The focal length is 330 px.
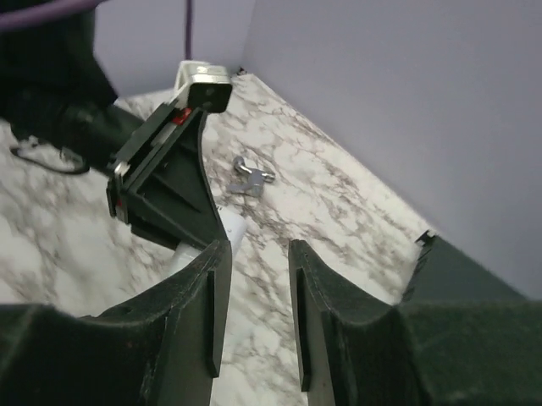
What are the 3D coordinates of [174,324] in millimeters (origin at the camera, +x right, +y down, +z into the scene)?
(-21, 26, 71)

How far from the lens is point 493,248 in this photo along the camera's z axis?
2.128 ft

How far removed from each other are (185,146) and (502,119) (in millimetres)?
549

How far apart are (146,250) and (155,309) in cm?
43.5

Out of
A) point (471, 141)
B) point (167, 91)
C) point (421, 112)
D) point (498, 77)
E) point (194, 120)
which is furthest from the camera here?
point (167, 91)

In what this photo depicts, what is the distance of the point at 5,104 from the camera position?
0.782ft

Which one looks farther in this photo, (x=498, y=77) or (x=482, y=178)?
(x=482, y=178)

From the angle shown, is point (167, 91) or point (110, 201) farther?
point (167, 91)

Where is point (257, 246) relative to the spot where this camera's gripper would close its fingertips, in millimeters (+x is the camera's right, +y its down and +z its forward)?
(-20, 48, 390)

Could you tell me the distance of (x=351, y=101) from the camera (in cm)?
73.7

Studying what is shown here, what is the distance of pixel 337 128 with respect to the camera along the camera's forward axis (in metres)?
0.792

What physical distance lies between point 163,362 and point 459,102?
66.7 centimetres

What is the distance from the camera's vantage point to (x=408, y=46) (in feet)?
1.996

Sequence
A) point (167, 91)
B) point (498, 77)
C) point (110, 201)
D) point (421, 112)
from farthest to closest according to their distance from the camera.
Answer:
point (167, 91) → point (421, 112) → point (498, 77) → point (110, 201)

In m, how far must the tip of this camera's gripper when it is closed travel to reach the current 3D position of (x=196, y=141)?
0.143

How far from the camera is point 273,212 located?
0.596m

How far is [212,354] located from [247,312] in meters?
0.367

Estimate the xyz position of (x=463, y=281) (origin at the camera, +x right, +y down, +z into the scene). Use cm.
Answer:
(32.7, 13.1, 56.5)

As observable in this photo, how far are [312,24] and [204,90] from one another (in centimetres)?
54.6

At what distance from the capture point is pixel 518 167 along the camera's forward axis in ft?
1.852

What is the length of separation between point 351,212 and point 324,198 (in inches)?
2.31

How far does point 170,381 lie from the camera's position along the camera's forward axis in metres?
0.069

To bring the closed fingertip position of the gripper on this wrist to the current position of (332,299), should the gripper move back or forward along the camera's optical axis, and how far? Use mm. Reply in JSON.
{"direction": "back", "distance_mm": 68}

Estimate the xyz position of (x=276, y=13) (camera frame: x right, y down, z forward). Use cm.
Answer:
(0.8, -45.0, 77.7)

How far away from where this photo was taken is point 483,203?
629 millimetres

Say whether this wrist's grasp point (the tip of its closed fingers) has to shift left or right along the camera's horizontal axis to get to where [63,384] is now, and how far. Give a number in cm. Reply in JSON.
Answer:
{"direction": "left", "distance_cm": 1.9}

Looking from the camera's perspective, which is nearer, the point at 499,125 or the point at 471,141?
the point at 499,125
